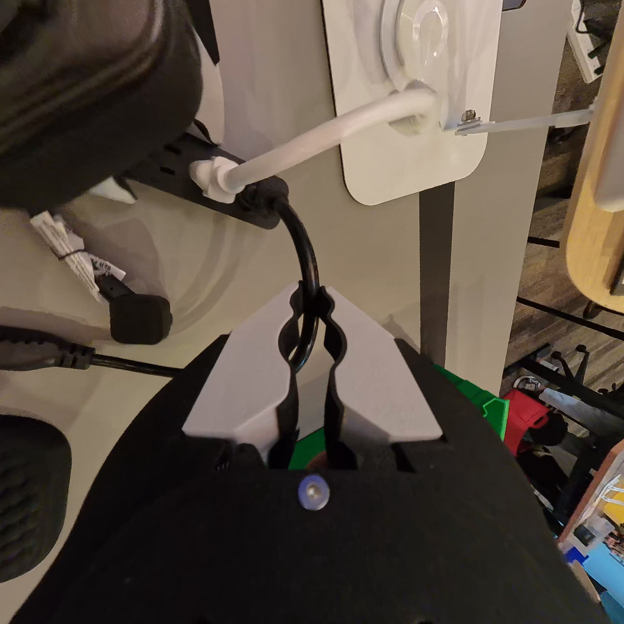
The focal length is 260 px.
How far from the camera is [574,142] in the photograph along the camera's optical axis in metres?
1.35

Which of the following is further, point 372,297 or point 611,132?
point 372,297

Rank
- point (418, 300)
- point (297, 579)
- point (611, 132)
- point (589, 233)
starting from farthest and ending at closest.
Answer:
point (418, 300) > point (589, 233) > point (611, 132) > point (297, 579)

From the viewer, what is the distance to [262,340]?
9.2 cm

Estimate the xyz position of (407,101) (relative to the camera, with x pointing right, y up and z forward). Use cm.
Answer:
(3.6, 7.8, 9.7)

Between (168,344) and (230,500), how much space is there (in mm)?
216

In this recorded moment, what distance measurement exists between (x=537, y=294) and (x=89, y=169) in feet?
7.81

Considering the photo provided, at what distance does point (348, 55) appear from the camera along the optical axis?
7.64 inches

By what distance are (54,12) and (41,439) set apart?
0.29 meters

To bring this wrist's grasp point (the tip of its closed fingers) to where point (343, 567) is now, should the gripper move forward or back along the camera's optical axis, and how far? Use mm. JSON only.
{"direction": "back", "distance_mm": 112}

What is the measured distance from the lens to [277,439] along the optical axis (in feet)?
0.24

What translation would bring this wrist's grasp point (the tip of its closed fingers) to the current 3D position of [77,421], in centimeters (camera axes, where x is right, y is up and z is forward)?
(-20.4, -11.0, 7.5)

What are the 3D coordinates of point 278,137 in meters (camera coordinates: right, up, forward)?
(-0.026, 0.134, 0.201)

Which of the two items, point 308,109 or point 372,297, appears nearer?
point 308,109

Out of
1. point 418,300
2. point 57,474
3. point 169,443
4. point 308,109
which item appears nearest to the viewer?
point 169,443

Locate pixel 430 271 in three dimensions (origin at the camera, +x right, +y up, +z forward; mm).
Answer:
(144, 50, 319)

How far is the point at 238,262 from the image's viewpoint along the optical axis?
0.23 metres

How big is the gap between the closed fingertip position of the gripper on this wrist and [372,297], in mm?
163

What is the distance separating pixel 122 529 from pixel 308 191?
0.760 ft

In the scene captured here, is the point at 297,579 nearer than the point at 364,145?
Yes

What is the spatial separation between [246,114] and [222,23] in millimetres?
47

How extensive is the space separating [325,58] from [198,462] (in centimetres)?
26.1

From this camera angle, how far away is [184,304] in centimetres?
22.4

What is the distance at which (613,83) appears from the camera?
0.342 ft

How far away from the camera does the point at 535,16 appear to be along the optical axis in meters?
0.24

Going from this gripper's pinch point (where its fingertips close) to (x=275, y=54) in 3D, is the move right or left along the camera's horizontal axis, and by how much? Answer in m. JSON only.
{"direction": "left", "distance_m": 0.026}

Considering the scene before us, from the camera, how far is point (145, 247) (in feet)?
0.65
